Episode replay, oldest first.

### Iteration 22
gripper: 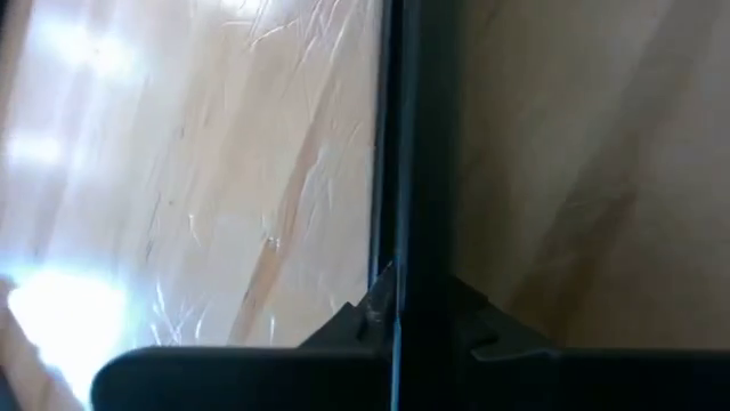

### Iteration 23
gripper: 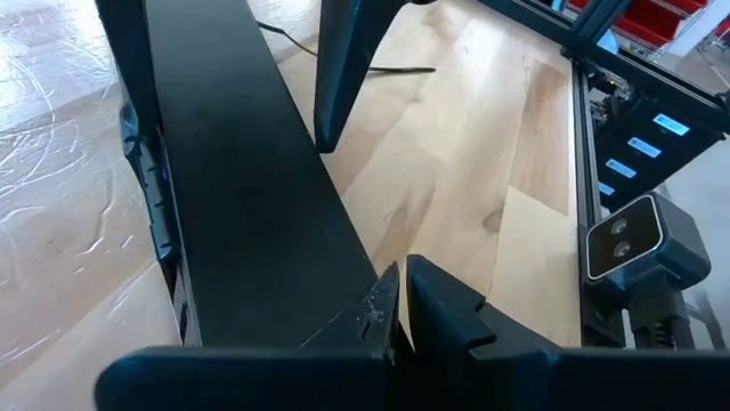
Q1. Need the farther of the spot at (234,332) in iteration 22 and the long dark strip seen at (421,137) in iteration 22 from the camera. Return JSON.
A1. {"result": "spot at (234,332) in iteration 22"}

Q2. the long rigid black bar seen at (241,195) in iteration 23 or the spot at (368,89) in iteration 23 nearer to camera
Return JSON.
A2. {"result": "long rigid black bar seen at (241,195) in iteration 23"}

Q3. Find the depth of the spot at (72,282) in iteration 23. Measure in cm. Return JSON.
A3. {"result_cm": 13}

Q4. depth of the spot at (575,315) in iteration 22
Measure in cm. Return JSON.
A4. {"result_cm": 9}

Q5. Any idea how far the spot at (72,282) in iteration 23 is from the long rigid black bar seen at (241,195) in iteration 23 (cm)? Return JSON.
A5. {"result_cm": 8}

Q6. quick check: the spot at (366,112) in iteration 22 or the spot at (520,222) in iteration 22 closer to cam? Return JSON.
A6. {"result": "spot at (520,222) in iteration 22"}

